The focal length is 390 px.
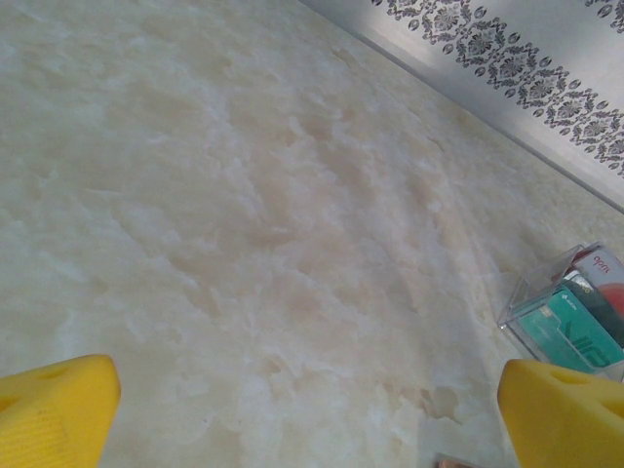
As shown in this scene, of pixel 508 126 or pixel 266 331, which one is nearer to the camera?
pixel 266 331

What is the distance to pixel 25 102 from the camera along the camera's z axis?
262 millimetres

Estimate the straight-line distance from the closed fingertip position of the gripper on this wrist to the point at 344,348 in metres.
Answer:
0.205

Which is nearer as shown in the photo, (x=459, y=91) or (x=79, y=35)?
(x=79, y=35)

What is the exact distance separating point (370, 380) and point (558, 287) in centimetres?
21.9

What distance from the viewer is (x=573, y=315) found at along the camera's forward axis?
36.3 cm

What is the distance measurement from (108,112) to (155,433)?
227mm

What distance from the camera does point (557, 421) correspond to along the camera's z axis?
74 mm

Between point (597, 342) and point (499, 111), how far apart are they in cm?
36.7

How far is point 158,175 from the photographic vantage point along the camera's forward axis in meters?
0.284

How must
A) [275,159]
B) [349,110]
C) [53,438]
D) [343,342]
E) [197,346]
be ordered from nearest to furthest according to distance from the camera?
[53,438] < [197,346] < [343,342] < [275,159] < [349,110]

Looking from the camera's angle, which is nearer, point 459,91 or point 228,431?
point 228,431

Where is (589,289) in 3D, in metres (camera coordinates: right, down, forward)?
(0.284, 0.052, 0.379)

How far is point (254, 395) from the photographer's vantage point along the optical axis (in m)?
0.245

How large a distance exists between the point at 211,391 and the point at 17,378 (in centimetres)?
17.1

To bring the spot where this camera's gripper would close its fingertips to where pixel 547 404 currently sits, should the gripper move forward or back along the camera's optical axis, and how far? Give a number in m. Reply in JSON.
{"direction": "back", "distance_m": 0.017}

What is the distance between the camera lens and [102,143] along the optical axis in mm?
275

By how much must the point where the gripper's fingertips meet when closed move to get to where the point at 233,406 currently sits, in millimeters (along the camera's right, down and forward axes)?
(-45, 70, 143)

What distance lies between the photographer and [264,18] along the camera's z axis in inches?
17.12

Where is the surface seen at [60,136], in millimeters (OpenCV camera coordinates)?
(-169, -69, 263)

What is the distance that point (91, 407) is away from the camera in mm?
83

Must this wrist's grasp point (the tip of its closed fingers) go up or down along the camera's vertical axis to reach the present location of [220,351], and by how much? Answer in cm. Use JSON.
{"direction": "down", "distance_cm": 4.0}

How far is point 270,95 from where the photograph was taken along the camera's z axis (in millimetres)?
379

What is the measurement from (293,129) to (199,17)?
0.499 feet

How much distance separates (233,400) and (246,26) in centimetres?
37.2

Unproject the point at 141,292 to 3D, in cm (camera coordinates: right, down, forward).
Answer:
(-10.4, 3.5, 24.2)

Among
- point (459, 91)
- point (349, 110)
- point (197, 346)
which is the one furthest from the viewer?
point (459, 91)
